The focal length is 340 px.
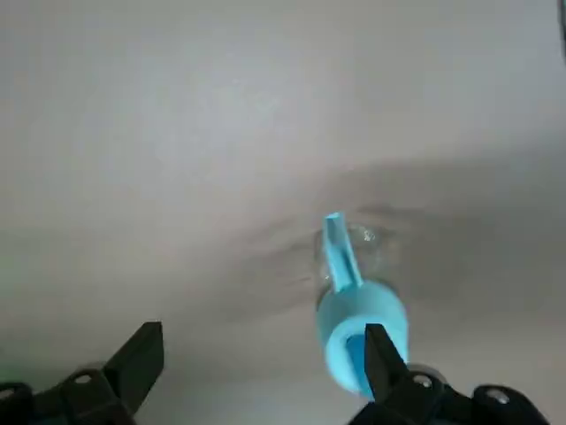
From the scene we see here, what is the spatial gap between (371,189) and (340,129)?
0.252 ft

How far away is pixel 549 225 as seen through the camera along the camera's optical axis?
1.237 ft

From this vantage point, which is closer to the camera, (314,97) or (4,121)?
(314,97)

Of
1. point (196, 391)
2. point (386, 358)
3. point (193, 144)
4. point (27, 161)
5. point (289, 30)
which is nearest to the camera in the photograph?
point (386, 358)

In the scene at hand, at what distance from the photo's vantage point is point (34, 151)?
43.6 cm

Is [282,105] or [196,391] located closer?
[282,105]

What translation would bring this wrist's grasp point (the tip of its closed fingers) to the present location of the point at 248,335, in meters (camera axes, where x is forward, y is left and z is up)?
(0.302, 0.039, -0.107)

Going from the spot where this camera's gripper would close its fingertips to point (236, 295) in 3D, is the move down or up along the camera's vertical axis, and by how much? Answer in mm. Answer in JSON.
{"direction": "down", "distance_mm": 51}

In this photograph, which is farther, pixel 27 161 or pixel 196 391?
pixel 196 391

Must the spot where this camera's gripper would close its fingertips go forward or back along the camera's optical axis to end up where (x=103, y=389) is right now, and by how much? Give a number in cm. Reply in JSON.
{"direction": "back", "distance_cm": 6.4}

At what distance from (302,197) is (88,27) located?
12.37 inches

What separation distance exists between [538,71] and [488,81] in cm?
4.6

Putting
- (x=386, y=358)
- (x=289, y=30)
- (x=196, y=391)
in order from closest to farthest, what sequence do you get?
(x=386, y=358) < (x=289, y=30) < (x=196, y=391)

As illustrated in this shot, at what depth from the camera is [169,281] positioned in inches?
17.88

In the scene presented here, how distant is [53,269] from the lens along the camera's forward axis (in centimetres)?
47.3

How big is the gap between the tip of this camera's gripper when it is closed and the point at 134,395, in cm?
5.9

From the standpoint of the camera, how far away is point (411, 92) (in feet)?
1.20

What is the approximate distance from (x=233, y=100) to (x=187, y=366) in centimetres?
36.4

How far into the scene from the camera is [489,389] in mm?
92

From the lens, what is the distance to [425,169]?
38.1 centimetres

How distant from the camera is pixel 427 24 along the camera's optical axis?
347mm

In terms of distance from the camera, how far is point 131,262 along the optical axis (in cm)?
45.5

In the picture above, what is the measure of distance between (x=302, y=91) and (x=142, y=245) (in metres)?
0.28

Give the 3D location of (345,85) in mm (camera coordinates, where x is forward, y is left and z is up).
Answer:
(371, -66, 143)

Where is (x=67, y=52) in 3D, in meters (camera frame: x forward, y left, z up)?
(0.401, 0.256, 0.194)

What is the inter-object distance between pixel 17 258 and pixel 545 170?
0.67 metres

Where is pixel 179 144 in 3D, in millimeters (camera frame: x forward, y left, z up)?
(410, 125, 87)
